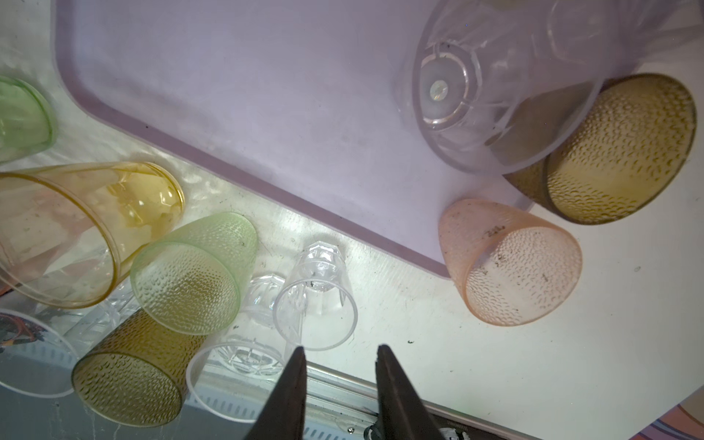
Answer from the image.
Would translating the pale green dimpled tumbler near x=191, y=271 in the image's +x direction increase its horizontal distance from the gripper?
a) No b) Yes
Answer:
a) No
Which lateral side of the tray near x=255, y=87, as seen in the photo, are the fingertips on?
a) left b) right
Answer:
b) right
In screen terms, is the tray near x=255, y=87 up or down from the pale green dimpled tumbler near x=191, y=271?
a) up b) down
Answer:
a) up
